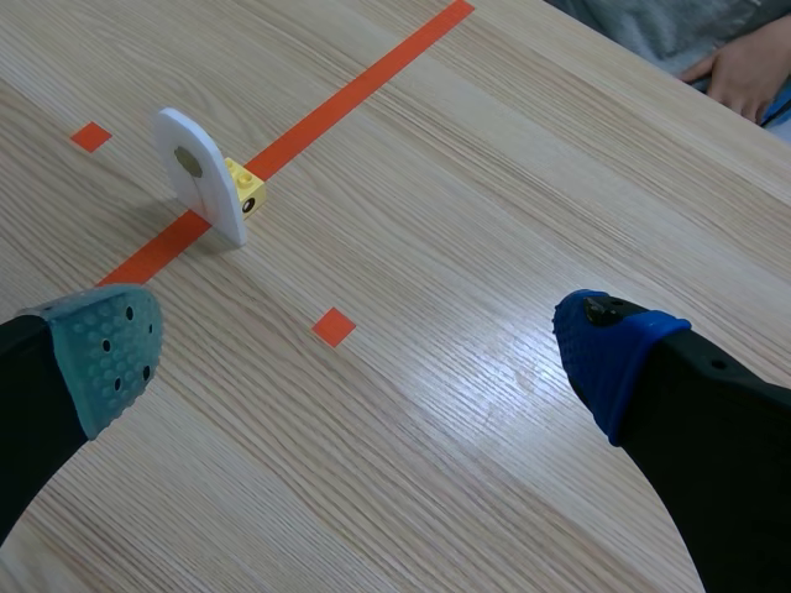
(1) Is the small yellow block at 251,190 closer to the image's right edge than to its left edge?
(A) yes (B) no
Solution: (B)
(2) In normalised coordinates running from -1 at the right edge to +1 at the left edge, is the small yellow block at 251,190's horizontal coordinate negative or positive?
(A) negative (B) positive
Solution: (B)
